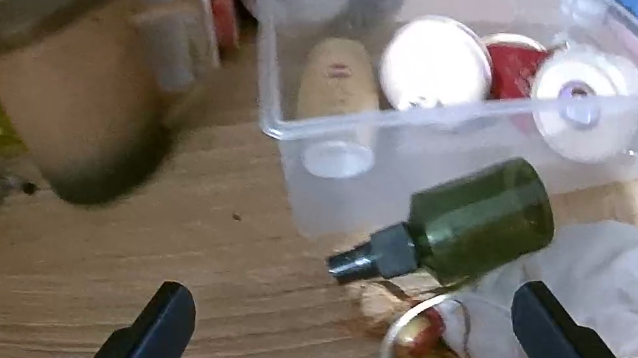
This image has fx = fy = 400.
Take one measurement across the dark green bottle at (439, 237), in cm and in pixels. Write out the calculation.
True size ≈ 4.0 cm
Edges: (423, 191), (456, 283)
Size in pixels = √((456 − 423)² + (283 − 191)²) = 98 px
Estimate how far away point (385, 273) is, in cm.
16.2
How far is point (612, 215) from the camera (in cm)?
20.1
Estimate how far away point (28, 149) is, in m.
0.15
